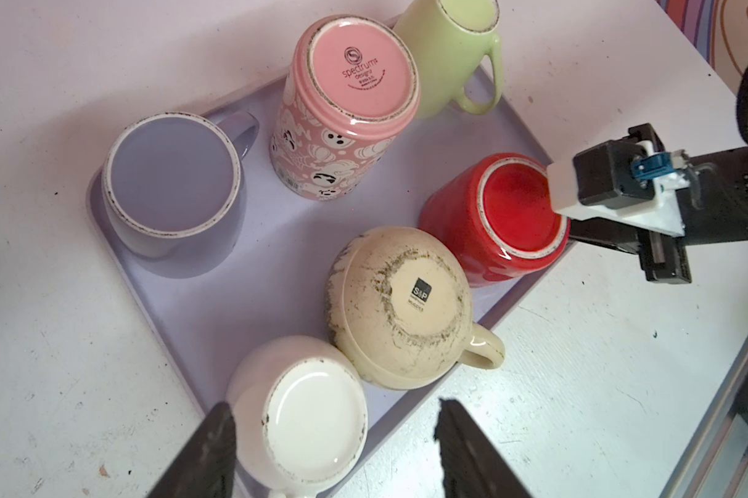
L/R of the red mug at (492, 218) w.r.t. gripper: Right
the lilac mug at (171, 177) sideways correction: Left: 9.3 cm
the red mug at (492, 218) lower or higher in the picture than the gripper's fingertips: Higher
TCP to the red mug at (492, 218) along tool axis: 18.5 cm
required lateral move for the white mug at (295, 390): Left
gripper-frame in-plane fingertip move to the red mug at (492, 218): Right: 10.9 cm; down: 5.5 cm
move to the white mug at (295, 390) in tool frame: Left: 1.9 cm; down: 8.4 cm; forward: 7.9 cm
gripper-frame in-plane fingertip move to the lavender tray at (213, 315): Left: 8.7 cm; down: 12.0 cm
